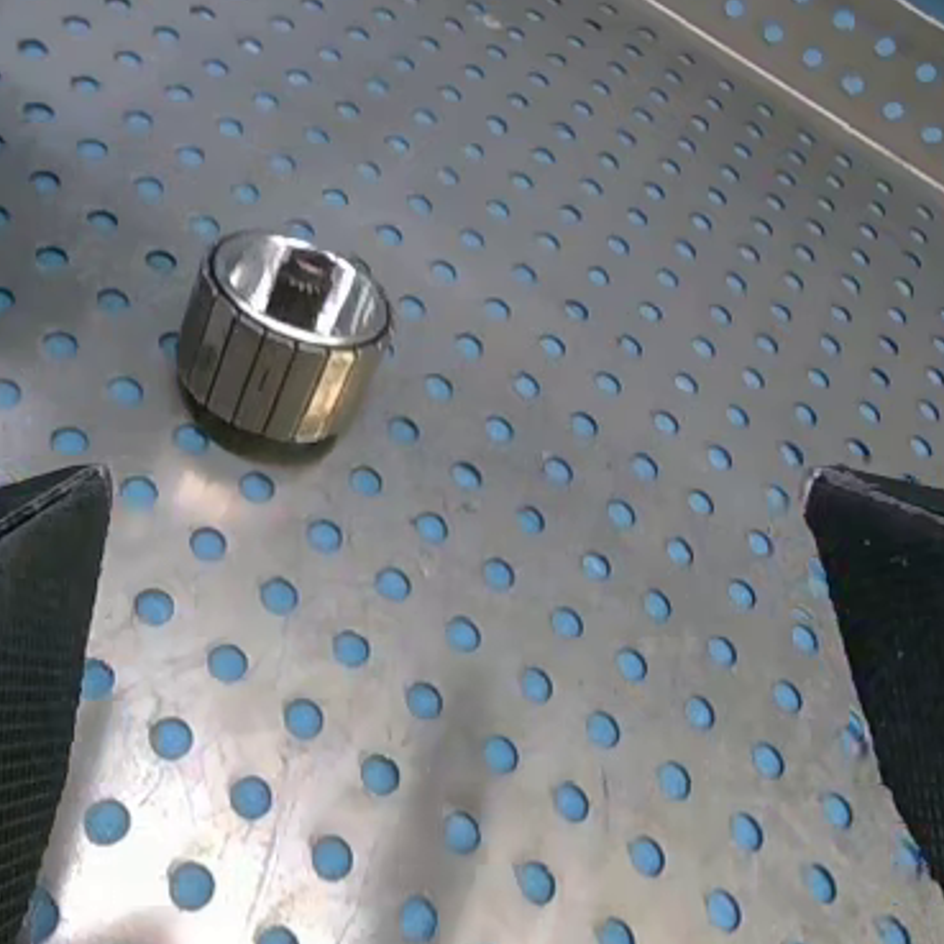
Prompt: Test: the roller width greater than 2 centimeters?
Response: yes

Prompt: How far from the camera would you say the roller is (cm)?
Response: 16.8 centimeters

